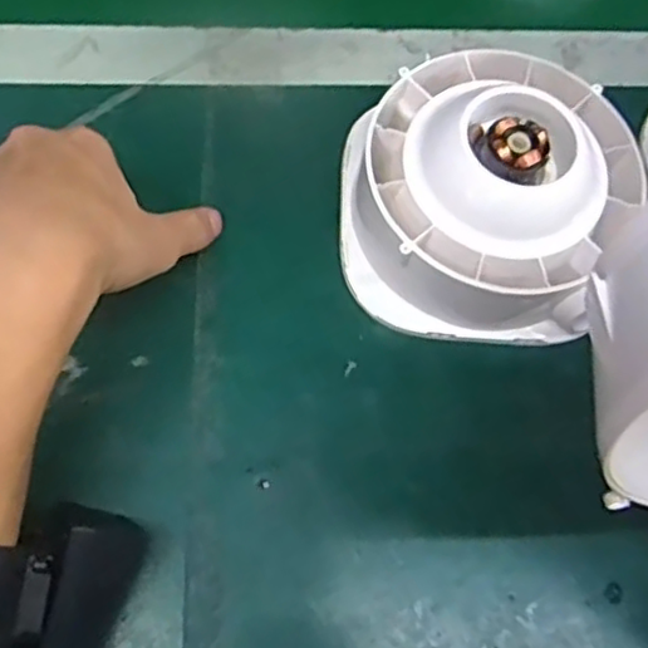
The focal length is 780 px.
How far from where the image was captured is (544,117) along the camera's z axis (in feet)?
1.183

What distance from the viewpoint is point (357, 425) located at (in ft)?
1.179

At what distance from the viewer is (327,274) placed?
0.385m

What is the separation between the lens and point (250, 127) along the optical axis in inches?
16.19

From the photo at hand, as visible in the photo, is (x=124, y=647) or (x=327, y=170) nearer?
(x=124, y=647)

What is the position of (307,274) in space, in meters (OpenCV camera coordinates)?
(-0.010, -0.024, 0.383)

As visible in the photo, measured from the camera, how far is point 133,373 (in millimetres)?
357

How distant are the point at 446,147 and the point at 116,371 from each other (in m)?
0.180

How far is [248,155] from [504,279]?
0.480ft

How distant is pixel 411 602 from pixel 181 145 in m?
0.249

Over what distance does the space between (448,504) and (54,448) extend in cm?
17.6

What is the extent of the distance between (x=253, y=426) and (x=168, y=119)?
170mm

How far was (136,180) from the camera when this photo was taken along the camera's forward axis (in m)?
0.389

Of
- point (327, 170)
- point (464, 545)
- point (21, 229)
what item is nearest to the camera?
point (21, 229)

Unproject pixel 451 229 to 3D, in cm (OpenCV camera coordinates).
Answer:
(5.5, -4.2, 35.0)

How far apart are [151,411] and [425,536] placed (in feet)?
0.440

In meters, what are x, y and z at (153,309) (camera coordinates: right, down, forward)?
(-0.083, -0.007, 0.370)

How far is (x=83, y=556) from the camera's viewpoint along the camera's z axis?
0.925ft

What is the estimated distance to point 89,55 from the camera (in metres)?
0.419

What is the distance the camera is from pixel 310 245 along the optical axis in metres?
0.389

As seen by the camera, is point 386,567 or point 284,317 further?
point 284,317

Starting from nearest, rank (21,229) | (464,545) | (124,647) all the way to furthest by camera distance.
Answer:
(21,229) → (124,647) → (464,545)
